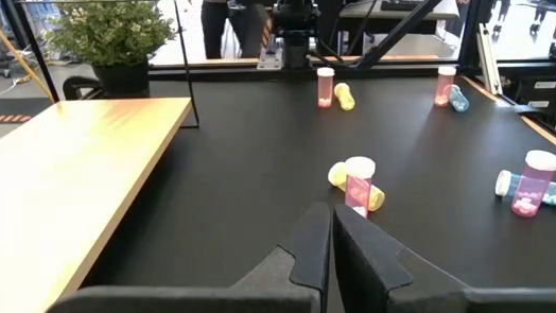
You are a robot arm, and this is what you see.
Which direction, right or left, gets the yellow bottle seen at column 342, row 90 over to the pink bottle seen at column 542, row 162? right
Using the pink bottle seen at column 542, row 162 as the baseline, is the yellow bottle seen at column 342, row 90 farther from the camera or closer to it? farther
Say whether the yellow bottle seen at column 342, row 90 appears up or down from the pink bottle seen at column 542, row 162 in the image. up
